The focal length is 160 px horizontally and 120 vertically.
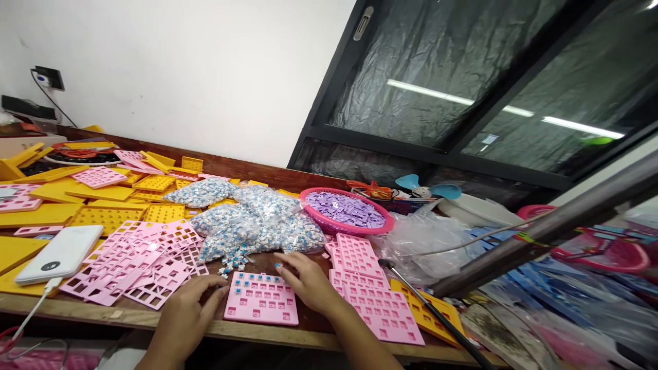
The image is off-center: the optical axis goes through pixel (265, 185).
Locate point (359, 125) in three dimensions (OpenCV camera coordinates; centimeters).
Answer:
(48.0, -40.6, 83.0)

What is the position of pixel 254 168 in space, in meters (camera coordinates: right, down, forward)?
(-0.060, -0.114, 0.834)

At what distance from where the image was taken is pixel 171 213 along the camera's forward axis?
52.4 centimetres

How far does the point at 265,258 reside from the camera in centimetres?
45.9

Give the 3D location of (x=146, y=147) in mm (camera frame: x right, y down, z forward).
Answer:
(-577, -245, 789)

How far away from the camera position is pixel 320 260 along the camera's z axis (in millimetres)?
484

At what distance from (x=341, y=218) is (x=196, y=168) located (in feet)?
2.448

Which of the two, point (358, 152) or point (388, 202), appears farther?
point (358, 152)

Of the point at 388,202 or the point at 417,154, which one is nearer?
the point at 388,202

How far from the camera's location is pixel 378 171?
0.961 m

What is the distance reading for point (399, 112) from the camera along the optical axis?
2.541 feet

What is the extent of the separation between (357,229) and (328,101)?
69.8 centimetres

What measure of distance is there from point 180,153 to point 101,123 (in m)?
0.358

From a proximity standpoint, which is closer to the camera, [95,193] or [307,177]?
[95,193]

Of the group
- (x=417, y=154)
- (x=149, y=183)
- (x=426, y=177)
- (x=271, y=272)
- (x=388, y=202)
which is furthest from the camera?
(x=426, y=177)

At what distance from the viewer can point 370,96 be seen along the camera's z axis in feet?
2.492

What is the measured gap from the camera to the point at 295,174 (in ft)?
2.722

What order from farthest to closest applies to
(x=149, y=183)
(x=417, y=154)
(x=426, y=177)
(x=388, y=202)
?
1. (x=426, y=177)
2. (x=417, y=154)
3. (x=388, y=202)
4. (x=149, y=183)

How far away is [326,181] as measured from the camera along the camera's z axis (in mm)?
879

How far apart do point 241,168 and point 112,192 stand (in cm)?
50.6

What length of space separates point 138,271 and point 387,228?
0.708 metres

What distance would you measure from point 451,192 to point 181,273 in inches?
43.43

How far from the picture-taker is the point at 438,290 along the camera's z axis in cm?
43.1
